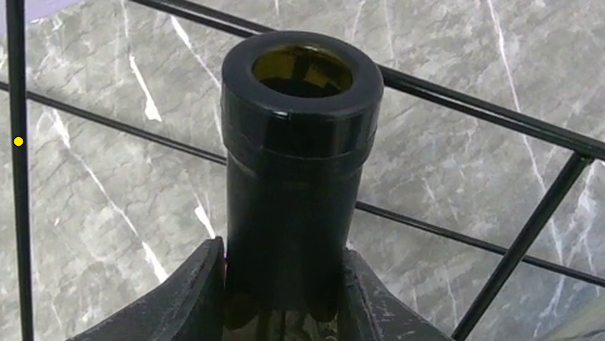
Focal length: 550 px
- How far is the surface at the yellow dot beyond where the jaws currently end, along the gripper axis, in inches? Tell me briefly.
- About 2.0 inches along the axis.
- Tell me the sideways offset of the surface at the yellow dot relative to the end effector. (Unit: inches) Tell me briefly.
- Maybe 3.7 inches left.
